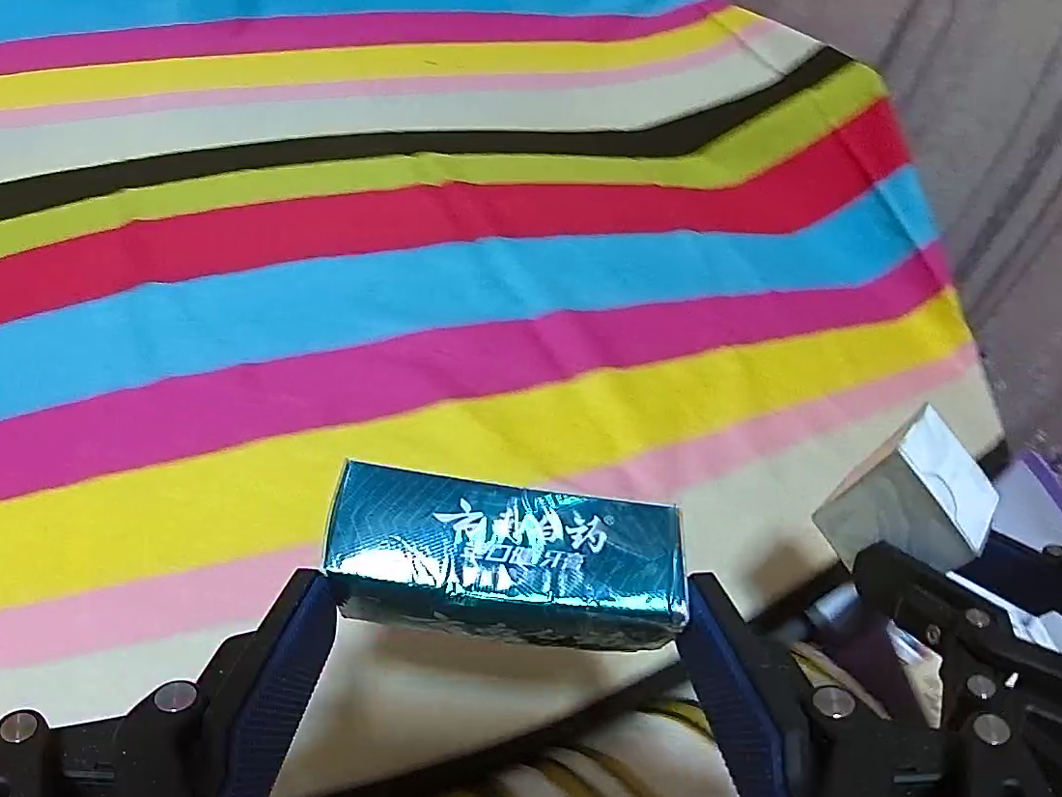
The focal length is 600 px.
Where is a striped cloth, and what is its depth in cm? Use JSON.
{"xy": [319, 256], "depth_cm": 28.6}
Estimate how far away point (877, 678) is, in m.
0.207
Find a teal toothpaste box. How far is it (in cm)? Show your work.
Location: (507, 570)
Opposite edges: (325, 536), (685, 587)
Span in the image = √((685 - 325)² + (587 - 536)²) = 364 px
Physical span ≈ 6.7 cm
Depth = focal length × physical span / span in the image = 600 × 6.7 / 364 = 11.0 cm
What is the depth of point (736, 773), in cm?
7.5
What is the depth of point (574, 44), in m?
0.503
